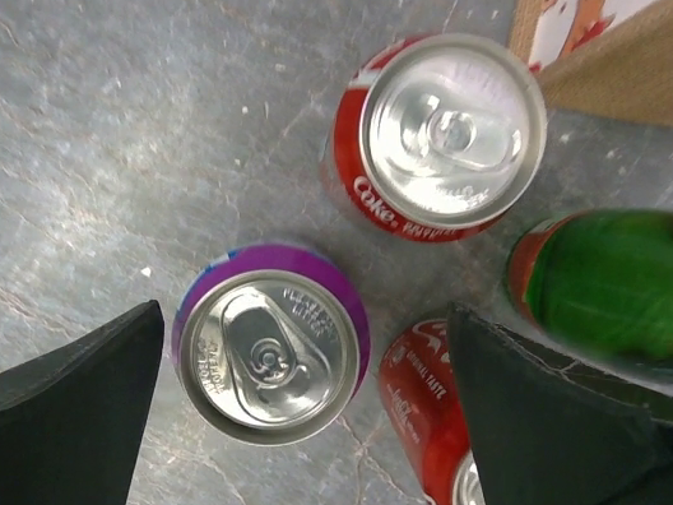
Distance from the fingertips to the red cola can @ (x=435, y=143): 6 cm.
Measured against the silver-topped can @ (x=272, y=337) and the green bottle, the gripper tips sit closer to the silver-topped can.
